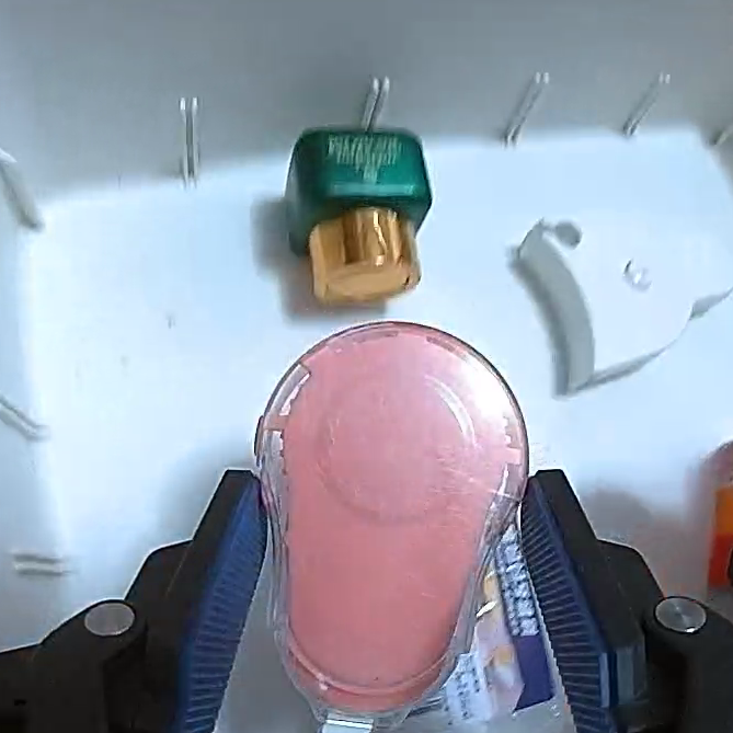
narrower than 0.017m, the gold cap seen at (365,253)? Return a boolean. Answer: False
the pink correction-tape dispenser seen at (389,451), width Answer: Probably around 0.040m.
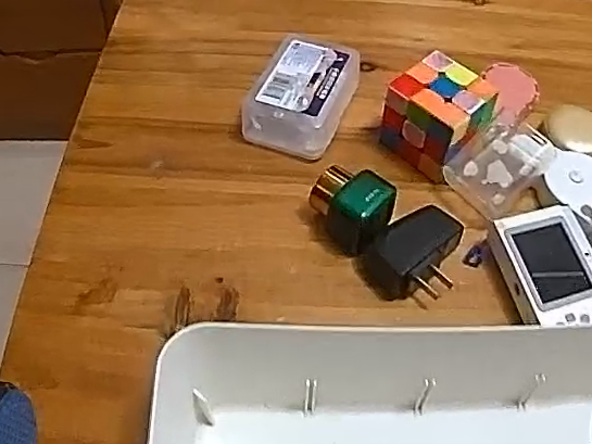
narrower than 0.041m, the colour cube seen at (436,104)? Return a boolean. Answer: False
